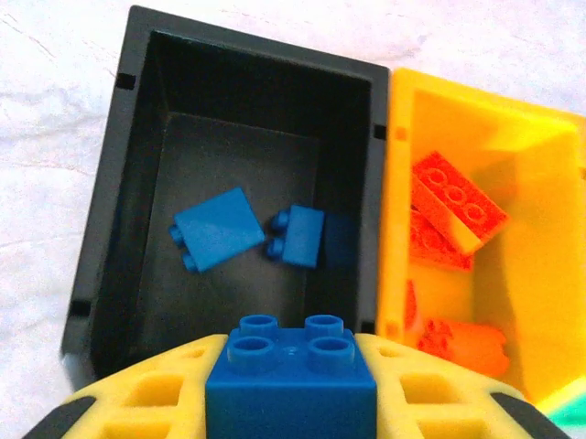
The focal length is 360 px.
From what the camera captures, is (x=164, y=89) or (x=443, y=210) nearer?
(x=164, y=89)

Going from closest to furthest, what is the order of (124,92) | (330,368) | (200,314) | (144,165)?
1. (330,368)
2. (124,92)
3. (144,165)
4. (200,314)

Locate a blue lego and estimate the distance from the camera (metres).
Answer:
(291, 380), 0.071 metres

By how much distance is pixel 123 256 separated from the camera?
15.8cm

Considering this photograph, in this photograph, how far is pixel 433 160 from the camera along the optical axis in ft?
0.759

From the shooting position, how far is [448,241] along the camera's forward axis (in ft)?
0.764

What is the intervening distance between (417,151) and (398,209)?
0.089m

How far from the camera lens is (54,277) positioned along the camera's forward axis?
0.647ft

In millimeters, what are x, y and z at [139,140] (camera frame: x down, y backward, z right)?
(-36, -158, -65)

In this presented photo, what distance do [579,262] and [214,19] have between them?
0.260 m

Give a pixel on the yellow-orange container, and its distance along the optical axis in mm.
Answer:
(394,183), 162 mm

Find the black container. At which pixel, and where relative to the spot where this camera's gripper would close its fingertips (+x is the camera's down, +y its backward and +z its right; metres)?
(257, 51), offset (-0.111, -0.067, -0.014)

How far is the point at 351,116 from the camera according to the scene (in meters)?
0.192

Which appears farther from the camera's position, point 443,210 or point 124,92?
point 443,210

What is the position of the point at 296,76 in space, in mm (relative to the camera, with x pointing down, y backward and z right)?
(-70, -174, 4)

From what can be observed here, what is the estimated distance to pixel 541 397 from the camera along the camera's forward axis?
193 millimetres

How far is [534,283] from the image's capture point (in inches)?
8.09

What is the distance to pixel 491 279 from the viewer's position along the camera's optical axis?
23.5 centimetres

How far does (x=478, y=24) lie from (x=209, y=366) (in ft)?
1.111

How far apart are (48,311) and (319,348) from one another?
179 millimetres
